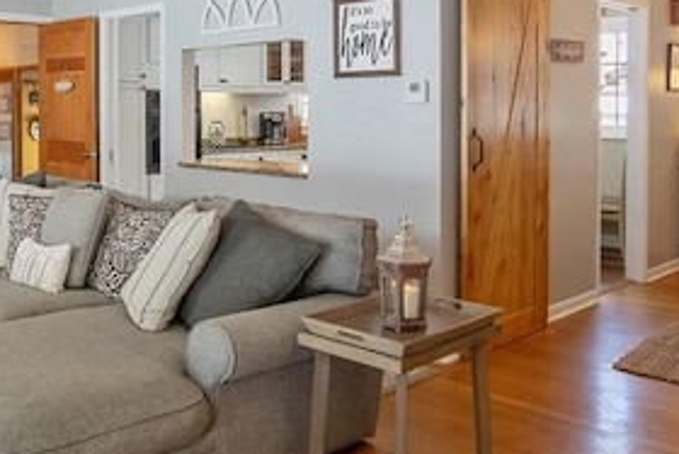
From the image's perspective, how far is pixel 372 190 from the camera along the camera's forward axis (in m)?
4.38

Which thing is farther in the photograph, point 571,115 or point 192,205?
point 571,115

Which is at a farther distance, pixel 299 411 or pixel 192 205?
pixel 192 205

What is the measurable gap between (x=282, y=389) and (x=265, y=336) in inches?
10.1

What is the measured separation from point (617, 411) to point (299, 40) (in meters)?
2.49

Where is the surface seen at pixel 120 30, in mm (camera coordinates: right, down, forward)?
(-1731, -1546, 5926)

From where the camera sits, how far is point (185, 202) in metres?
3.62

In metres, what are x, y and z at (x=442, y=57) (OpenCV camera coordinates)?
(0.51, -0.87, 4.03)

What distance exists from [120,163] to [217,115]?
1018mm

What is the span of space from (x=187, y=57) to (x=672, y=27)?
3.71m

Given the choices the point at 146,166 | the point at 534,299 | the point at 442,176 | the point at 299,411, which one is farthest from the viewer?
the point at 146,166

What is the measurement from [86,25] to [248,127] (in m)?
1.58

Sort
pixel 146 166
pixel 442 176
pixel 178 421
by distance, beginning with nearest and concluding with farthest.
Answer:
pixel 178 421, pixel 442 176, pixel 146 166

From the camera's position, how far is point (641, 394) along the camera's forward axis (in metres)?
3.96

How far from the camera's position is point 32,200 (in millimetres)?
3769

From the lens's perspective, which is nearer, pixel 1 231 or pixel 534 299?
pixel 1 231

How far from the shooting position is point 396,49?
13.6ft

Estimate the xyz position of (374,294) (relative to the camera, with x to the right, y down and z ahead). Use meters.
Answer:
(0.12, 0.24, 3.07)

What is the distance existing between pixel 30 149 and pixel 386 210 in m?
5.87

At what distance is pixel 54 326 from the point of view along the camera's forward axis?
110 inches

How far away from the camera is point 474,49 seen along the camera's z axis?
4108mm

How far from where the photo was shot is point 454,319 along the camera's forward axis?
273 centimetres

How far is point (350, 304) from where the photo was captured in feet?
9.33
